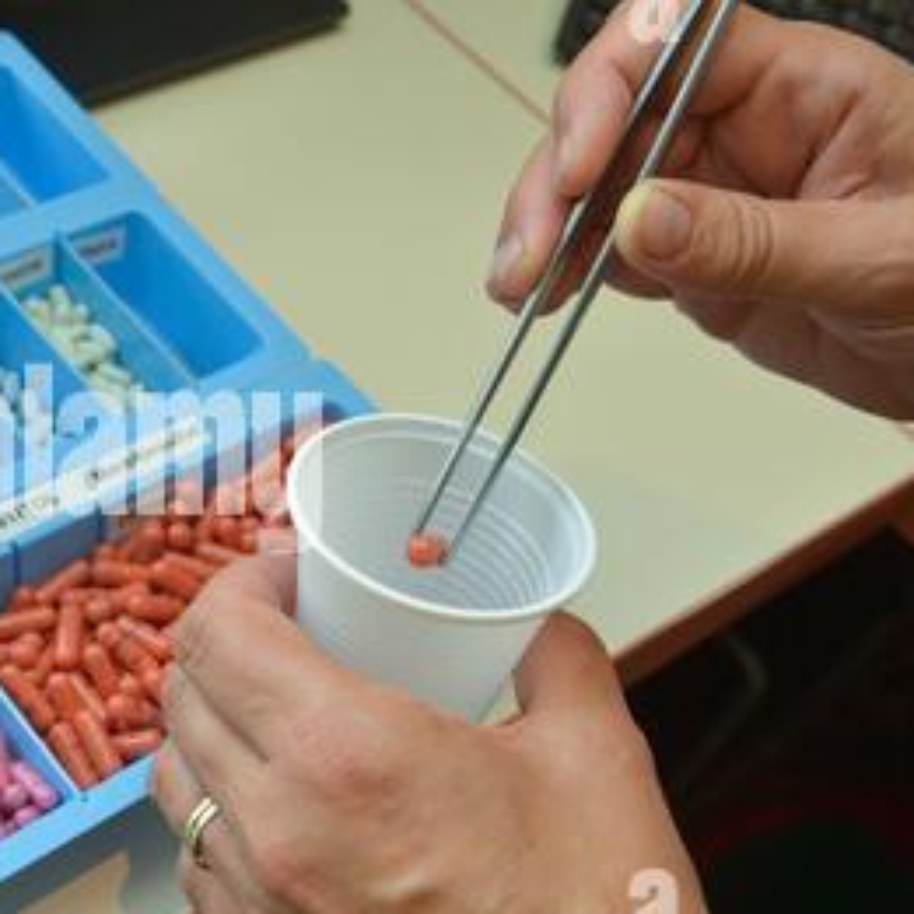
Question: What is the direct line distance between the white label tag at <57, 499> and the white plastic cup at <446, 600>?
1) 12 cm
2) 7 cm
Answer: 1)

Question: Hey, which is nearer the camera, the spot at pixel <712, 786> or the white plastic cup?
1) the spot at pixel <712, 786>
2) the white plastic cup
Answer: 2)

Question: what is distance of the white label tag at <57, 499> to the camera
1) 42 cm
2) 100 cm
3) 27 cm
4) 65 cm
Answer: 4)

Question: How far are the spot at pixel <5, 555> and the spot at pixel <712, 786> from each other?
1) 34 cm
2) 18 cm
Answer: 1)

Question: Looking at this photo, is the spot at pixel <5, 555> or the spot at pixel <814, 274> farther from where the picture was taken?
1) the spot at pixel <814, 274>
2) the spot at pixel <5, 555>
Answer: 2)

Question: Tell me how far into the scene the spot at pixel <849, 176> sits, measured from the camera.
1) 270 cm
2) 131 cm
3) 63 cm
4) 31 cm
Answer: 3)

Question: Estimate the distance that separates the spot at pixel <849, 176> and the spot at pixel <814, 274>.
1) 6 cm
2) 20 cm
3) 9 cm
4) 13 cm
Answer: 3)

